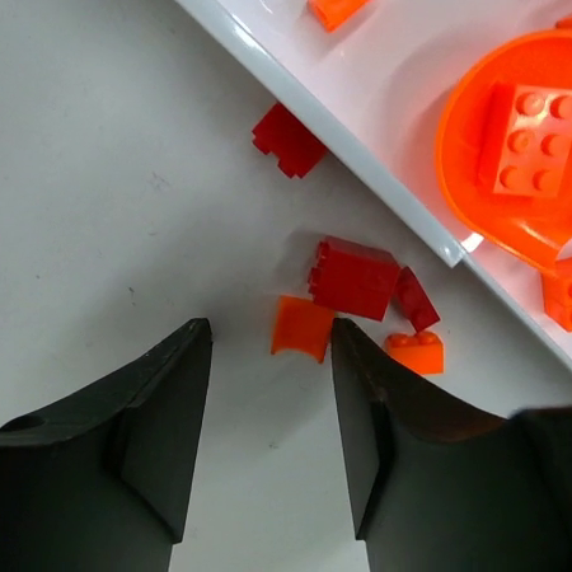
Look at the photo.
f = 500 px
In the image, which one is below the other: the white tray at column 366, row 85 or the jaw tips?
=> the jaw tips
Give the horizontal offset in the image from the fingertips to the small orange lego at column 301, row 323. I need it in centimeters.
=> 1.0 cm to the right
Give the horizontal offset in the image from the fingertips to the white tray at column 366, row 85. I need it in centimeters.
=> 2.6 cm to the right
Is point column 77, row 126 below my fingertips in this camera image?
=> no
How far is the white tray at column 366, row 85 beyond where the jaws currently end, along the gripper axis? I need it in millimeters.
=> 34 mm
